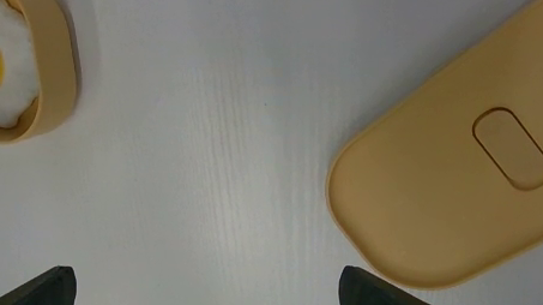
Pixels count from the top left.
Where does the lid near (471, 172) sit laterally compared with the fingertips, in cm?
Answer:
Compared with the fingertips, the lid near (471, 172) sits off to the side by 13.8 cm to the right.
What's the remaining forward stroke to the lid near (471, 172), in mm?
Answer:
The fingertips would draw level with the lid near (471, 172) after a forward move of 92 mm.
